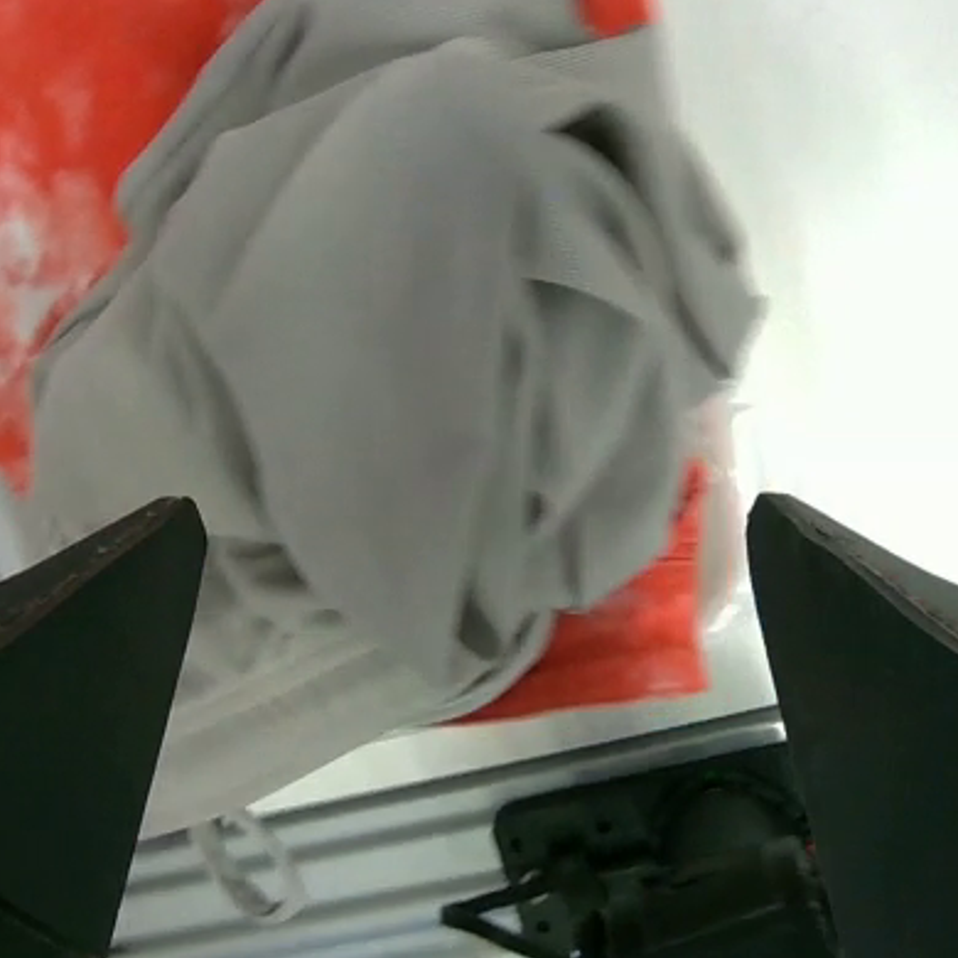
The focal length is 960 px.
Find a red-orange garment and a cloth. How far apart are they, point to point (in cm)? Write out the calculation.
Red-orange garment: at (35, 47), depth ≈ 28.9 cm
Cloth: at (421, 305), depth ≈ 18.7 cm
Offset in the image plane ≈ 15.0 cm
Depth offset = 28.9 - 18.7 = 10.2 cm
Total distance = √(offset in the image plane² + depth offset²) = √(15.0² + 10.2²) = 18.1 cm
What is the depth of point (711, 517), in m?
0.302
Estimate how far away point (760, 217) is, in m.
0.389
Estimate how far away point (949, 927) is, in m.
0.086
